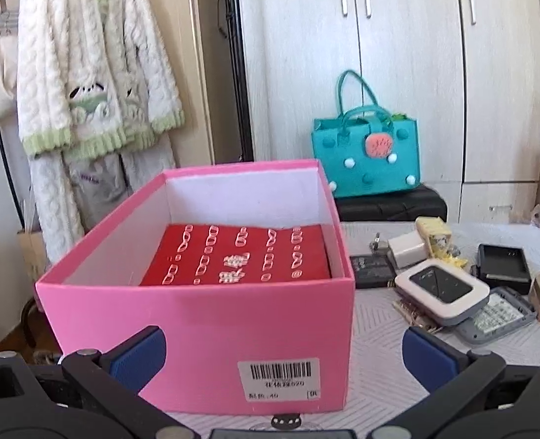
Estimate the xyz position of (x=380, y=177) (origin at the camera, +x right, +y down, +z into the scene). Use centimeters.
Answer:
(30.9, -12.0, 101.0)

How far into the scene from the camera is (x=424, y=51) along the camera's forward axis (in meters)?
1.03

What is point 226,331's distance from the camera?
0.635 ft

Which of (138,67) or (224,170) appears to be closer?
(224,170)

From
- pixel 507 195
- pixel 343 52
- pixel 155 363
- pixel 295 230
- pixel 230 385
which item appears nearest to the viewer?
pixel 155 363

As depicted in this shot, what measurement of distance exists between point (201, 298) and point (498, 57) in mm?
1309

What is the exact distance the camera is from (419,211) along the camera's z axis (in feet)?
3.24

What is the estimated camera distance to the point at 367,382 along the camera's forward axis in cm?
25.4

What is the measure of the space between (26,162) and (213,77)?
0.82 metres

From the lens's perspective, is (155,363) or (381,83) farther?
(381,83)

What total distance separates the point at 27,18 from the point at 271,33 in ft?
2.36

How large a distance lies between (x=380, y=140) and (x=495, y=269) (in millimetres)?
654

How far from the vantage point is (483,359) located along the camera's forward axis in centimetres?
8.0

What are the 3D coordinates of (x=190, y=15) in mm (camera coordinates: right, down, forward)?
(-285, -724, 1143)

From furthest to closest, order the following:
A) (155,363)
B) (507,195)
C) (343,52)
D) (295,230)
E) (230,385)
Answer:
(507,195) > (343,52) > (295,230) > (230,385) > (155,363)

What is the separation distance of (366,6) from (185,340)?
1.14 m

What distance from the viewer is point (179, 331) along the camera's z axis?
19.6cm

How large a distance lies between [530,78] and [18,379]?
58.49 inches

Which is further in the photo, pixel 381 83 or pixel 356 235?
pixel 381 83

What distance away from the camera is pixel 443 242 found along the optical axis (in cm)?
38.5

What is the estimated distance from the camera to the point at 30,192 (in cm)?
121.4

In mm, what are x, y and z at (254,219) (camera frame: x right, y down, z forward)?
(-19, -1, 469)

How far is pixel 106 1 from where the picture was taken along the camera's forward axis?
0.88 m
